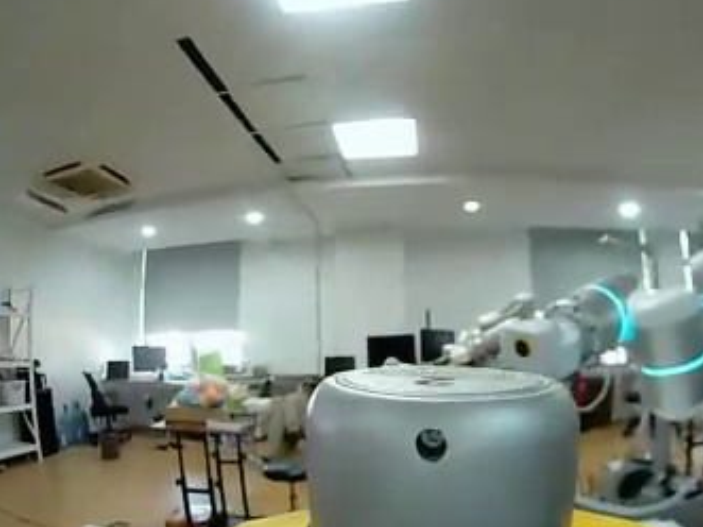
The point at 408,43 has a depth from the camera of seven feet.
